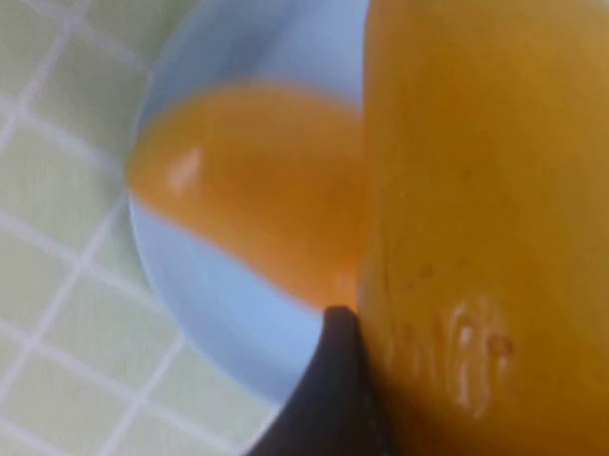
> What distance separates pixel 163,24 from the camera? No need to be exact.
9 inches
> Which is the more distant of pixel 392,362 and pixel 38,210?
pixel 38,210
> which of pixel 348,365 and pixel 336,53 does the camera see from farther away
pixel 336,53
